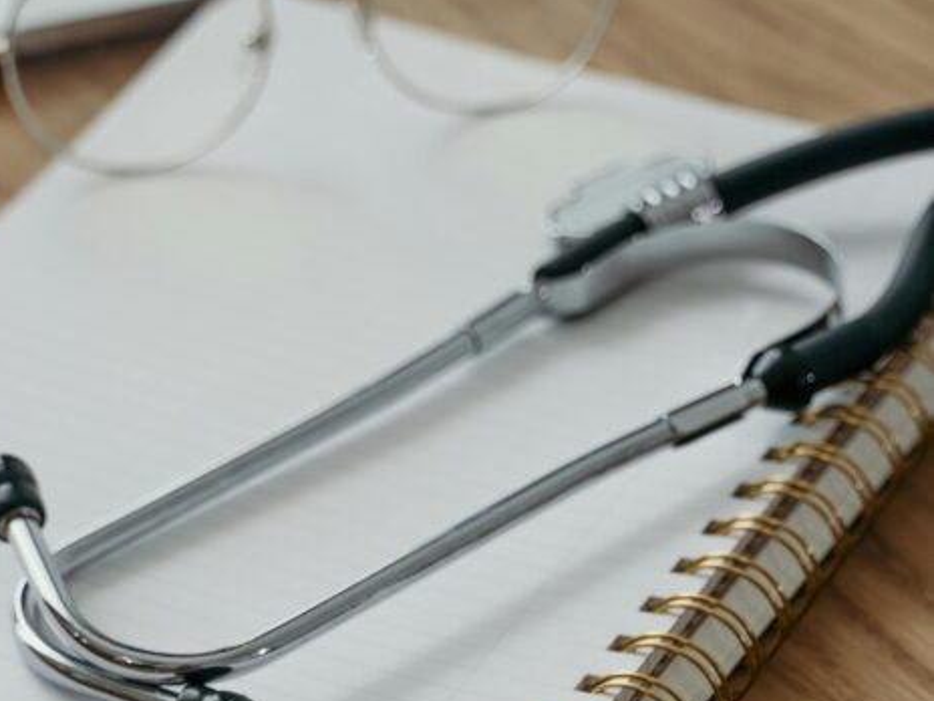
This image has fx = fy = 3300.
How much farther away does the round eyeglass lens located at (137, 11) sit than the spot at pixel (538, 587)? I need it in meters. Approx. 0.116 m
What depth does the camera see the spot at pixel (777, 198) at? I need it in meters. Approx. 0.609 m
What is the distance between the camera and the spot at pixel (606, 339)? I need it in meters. Approx. 0.586 m
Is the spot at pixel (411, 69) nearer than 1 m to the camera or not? Yep
